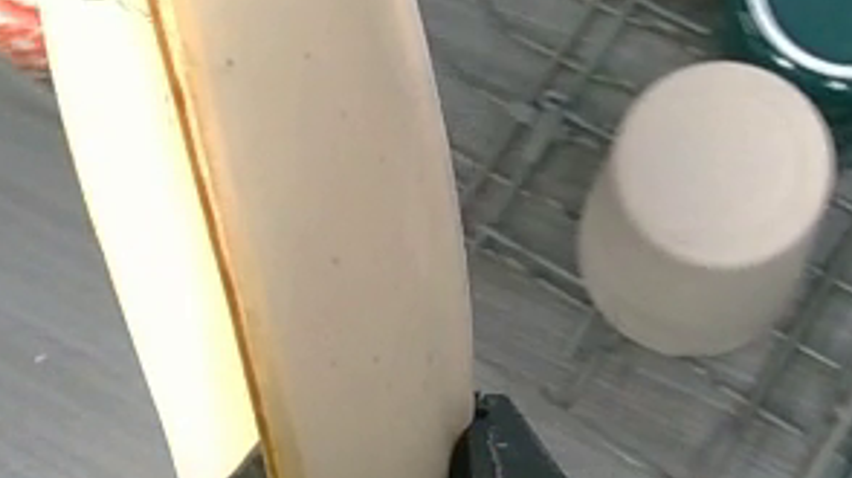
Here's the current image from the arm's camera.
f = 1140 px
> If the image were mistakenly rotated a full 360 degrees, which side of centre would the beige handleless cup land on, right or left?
right
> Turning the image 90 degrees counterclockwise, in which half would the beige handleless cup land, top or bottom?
top
